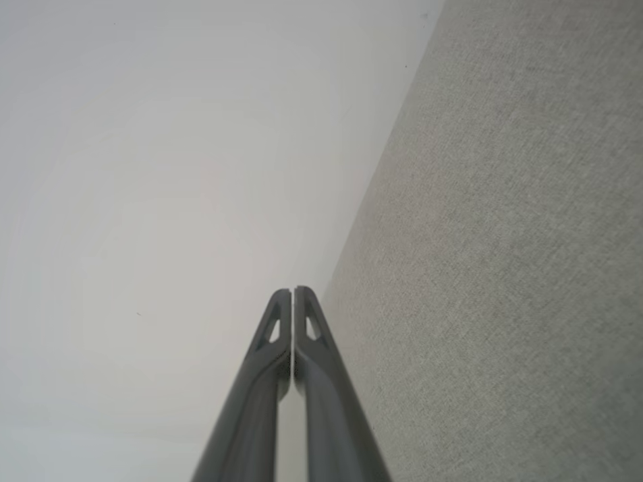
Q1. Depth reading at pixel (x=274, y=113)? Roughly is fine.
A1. 52 centimetres

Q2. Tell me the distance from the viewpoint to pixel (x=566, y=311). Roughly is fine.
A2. 15 centimetres

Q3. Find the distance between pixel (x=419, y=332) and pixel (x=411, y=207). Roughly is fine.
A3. 10 centimetres

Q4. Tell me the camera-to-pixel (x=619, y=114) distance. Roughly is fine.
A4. 14 centimetres

